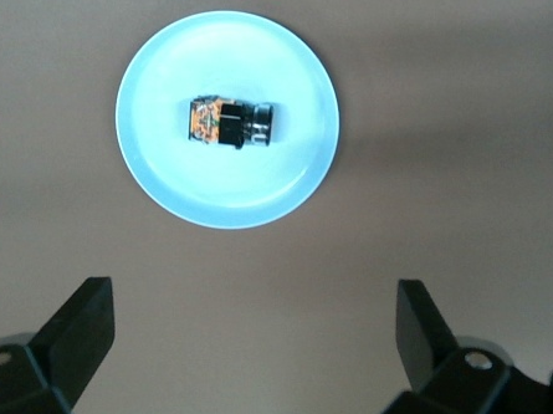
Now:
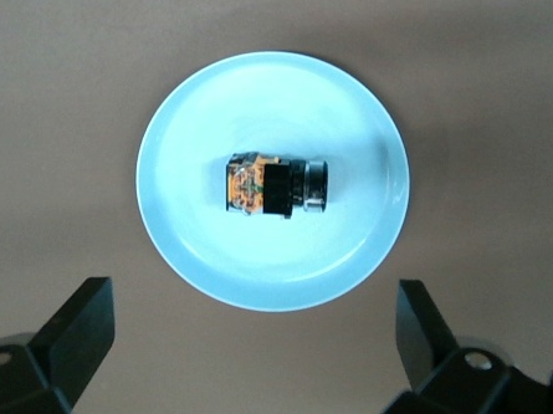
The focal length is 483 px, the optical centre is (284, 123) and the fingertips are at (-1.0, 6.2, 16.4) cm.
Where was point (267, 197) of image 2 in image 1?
[222, 129]
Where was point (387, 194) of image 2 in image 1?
[321, 138]
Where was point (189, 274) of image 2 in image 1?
[155, 192]
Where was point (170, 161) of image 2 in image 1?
[145, 97]
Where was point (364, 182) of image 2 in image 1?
[304, 128]
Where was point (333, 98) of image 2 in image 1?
[284, 56]
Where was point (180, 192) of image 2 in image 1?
[151, 124]
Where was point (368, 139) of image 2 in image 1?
[309, 93]
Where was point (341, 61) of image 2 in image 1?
[291, 25]
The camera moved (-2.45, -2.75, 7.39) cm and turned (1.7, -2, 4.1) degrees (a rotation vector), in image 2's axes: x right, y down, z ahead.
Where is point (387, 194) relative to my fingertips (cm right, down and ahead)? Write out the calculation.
Same point in image 1: (321, 138)
Lens distortion: small
With the camera's turn undone = (321, 138) rotated by (-1.7, 2, -4.1) degrees = (340, 149)
Shift in x = 340 - 387 = -47 px
Pixels from centre = 340 - 284 = 56 px
Depth = (focal length * move right - pixels from centre * move ahead) / shift = (483 * (-2.45) - 56 * 7.39) / (-47) = (-1183.35 - 413.84) / (-47) = -1597.19 / (-47) = 34.0 cm
Right of the camera = (x - centre x) * depth / focal length = (387 - 284) * 34.0 / 483 = 7.3 cm
Down from the camera = (y - centre y) * depth / focal length = (194 - 123) * 34.0 / 483 = 5.0 cm
Offset = (right, down, depth) - fingertips = (7.3, 5.0, 34.0) - (-1.0, 6.2, 16.4) = (8.3, -1.2, 17.6) cm
Between the fingers? no
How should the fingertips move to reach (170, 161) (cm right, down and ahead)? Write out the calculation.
Same point in image 1: (145, 97)
Lens distortion: small
With the camera's turn undone = (145, 97) rotated by (-1.7, 2, -4.1) degrees = (162, 121)
Shift in y = 121 - 161 = -40 px
Pixels from centre = 121 - 123 = -2 px
Depth = (focal length * move down - pixels from centre * move ahead) / shift = (483 * (-2.75) - (-2) * 7.39) / (-40) = (-1328.25 - (-14.78)) / (-40) = -1313.47 / (-40) = 32.8 cm
Right of the camera = (x - centre x) * depth / focal length = (170 - 284) * 32.8 / 483 = -7.7 cm
Down from the camera = (y - centre y) * depth / focal length = (161 - 123) * 32.8 / 483 = 2.6 cm
Offset = (right, down, depth) - fingertips = (-7.7, 2.6, 32.8) - (-1.0, 6.2, 16.4) = (-6.7, -3.6, 16.4) cm
Between the fingers? no
